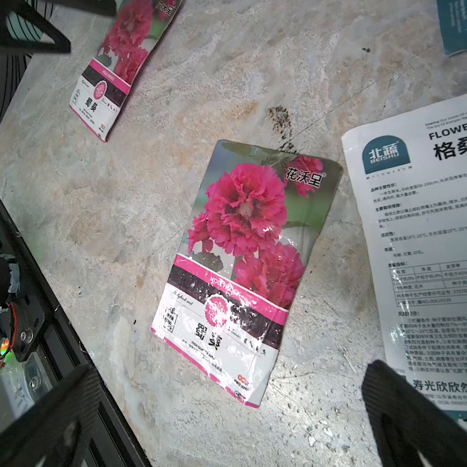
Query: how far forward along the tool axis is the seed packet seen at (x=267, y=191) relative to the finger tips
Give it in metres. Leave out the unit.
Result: 0.141
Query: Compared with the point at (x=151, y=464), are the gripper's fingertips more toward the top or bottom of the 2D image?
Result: top
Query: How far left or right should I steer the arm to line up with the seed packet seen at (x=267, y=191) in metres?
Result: 0.032 right
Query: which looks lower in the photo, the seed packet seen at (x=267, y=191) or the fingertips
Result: the fingertips
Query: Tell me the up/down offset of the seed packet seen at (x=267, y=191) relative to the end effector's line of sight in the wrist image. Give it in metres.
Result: 0.012 up
